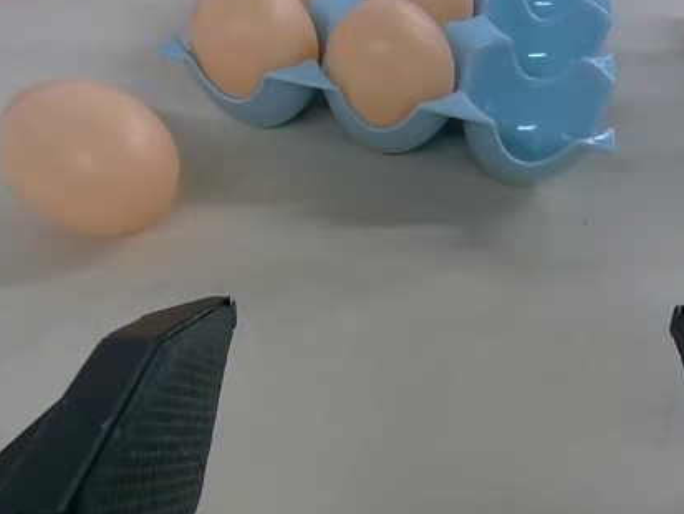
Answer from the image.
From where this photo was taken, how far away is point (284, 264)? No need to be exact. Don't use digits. one hundred seventy-eight millimetres
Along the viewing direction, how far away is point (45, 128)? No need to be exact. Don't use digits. one hundred sixty-seven millimetres
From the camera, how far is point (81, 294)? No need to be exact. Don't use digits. one hundred sixty-seven millimetres
